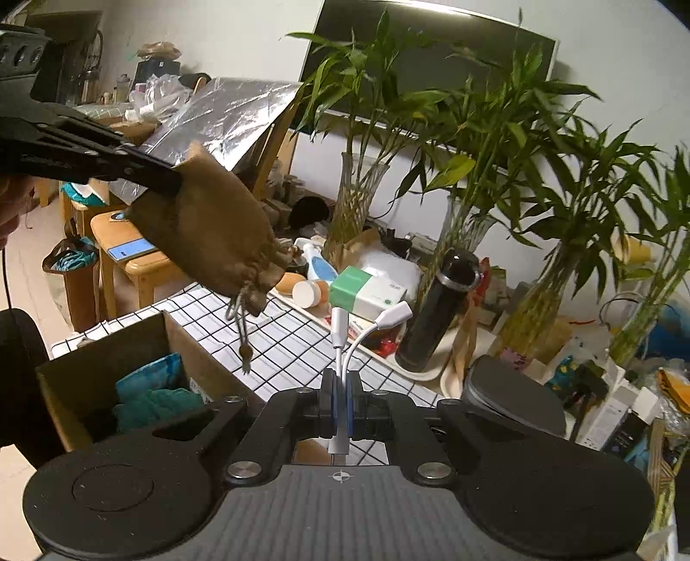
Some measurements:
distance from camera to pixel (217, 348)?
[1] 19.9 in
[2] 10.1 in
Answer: [1] 19.9 in
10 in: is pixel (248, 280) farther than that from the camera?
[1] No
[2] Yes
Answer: [1] No
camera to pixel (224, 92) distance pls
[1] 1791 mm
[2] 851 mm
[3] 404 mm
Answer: [2] 851 mm
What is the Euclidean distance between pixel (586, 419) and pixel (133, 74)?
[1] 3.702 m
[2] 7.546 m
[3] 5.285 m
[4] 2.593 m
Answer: [4] 2.593 m
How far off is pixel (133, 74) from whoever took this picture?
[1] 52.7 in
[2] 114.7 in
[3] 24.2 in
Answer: [1] 52.7 in
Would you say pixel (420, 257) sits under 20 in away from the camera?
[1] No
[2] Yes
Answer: [1] No
